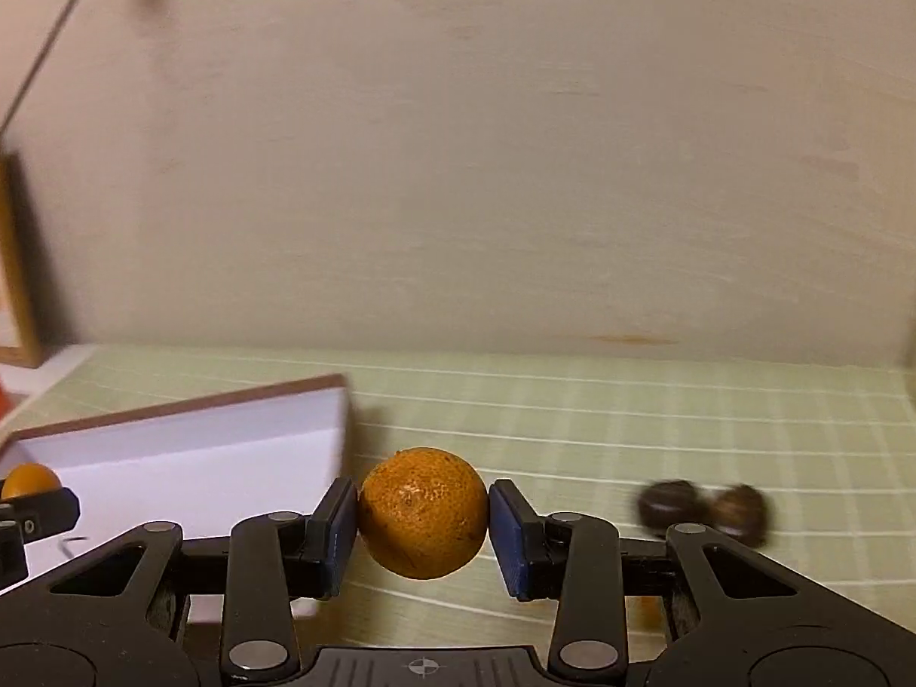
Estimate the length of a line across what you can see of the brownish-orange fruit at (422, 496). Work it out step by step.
Physical span: about 3.2 cm
Opposite edges: (422, 447), (422, 578)
Apparent span = 578 - 447 = 131 px
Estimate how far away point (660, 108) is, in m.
0.348
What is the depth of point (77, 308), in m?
0.713
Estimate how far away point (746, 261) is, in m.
0.374
